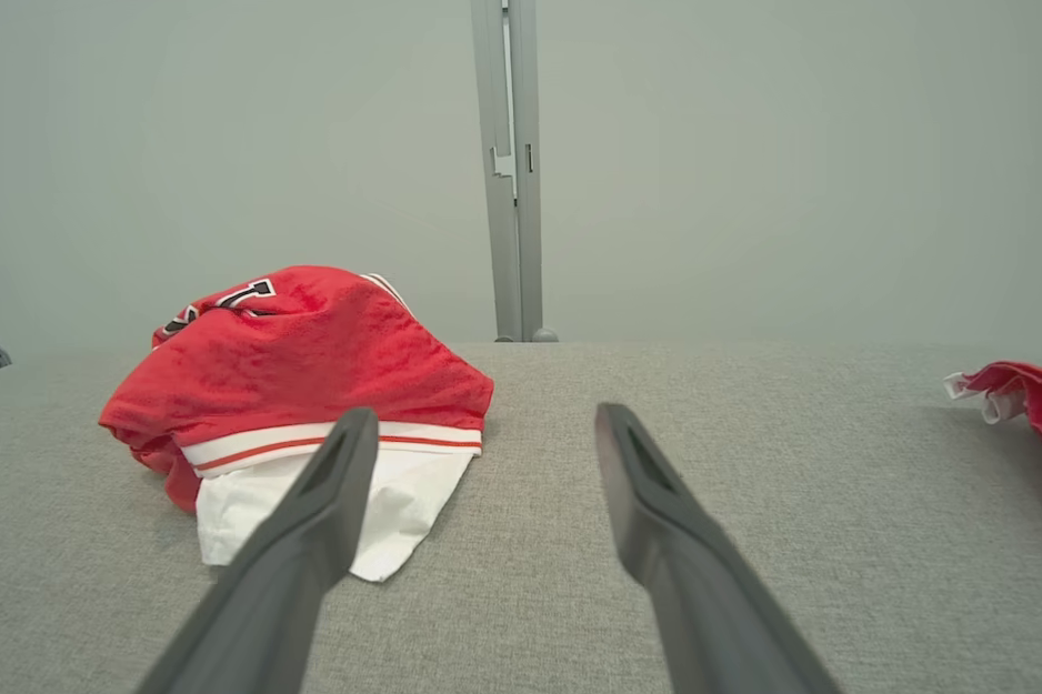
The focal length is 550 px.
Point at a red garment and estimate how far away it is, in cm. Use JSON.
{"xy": [296, 348], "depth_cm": 28.5}
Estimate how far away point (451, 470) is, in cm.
30.9
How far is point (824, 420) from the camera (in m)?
0.341
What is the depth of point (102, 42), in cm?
74.5
